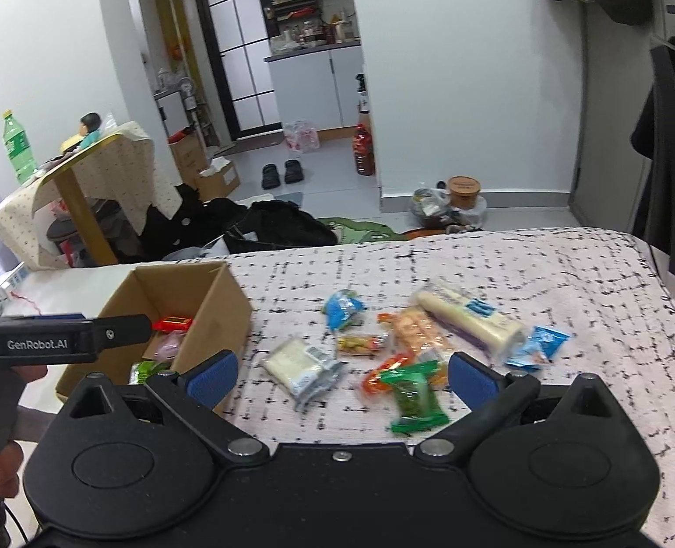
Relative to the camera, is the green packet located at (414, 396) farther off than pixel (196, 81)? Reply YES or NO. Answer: NO.
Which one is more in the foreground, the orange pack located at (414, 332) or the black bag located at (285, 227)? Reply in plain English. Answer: Looking at the orange pack located at (414, 332) and the black bag located at (285, 227), what sits nearer the lens is the orange pack.
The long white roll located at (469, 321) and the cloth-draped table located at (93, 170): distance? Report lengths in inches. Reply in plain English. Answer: As the crow flies, the long white roll located at (469, 321) to the cloth-draped table located at (93, 170) is 53.6 inches.
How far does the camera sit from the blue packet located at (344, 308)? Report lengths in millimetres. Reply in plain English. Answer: The camera is separated from the blue packet located at (344, 308) by 361 millimetres.
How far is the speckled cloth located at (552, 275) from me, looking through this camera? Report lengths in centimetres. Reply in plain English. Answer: The range from the camera to the speckled cloth located at (552, 275) is 32.6 centimetres.
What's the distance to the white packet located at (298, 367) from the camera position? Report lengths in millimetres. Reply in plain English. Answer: The distance between the lens and the white packet located at (298, 367) is 308 millimetres.
